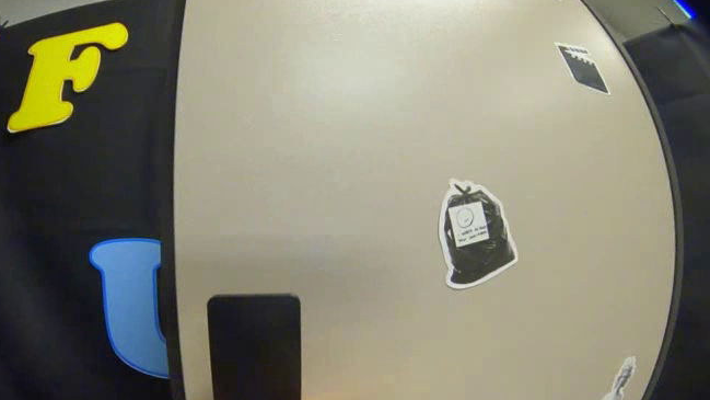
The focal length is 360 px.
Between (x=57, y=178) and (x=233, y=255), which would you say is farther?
(x=57, y=178)

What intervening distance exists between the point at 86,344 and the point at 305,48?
65.5 centimetres

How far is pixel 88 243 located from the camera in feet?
1.691

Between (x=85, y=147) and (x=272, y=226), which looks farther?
(x=85, y=147)

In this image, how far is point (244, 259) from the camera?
154 mm

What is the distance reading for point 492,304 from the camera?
0.588 feet

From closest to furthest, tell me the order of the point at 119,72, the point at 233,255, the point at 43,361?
the point at 233,255 < the point at 43,361 < the point at 119,72

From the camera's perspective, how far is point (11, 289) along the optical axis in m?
0.425

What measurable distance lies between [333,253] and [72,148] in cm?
68.2

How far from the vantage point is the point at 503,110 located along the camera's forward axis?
0.664 feet

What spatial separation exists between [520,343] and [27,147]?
0.872 meters

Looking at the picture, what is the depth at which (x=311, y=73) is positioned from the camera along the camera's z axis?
0.179 meters

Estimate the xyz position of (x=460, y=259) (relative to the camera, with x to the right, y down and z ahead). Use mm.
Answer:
(55, 32, 178)

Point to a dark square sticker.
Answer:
(583, 68)

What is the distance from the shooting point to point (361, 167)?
0.175 meters

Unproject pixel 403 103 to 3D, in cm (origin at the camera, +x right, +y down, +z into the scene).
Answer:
(2.8, -5.9, 18.7)

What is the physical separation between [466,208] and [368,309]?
0.256ft

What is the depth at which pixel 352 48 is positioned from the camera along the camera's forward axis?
0.614 feet

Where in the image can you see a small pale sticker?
(616, 386)

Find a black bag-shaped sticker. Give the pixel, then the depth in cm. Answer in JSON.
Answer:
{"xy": [477, 235], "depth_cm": 18.2}
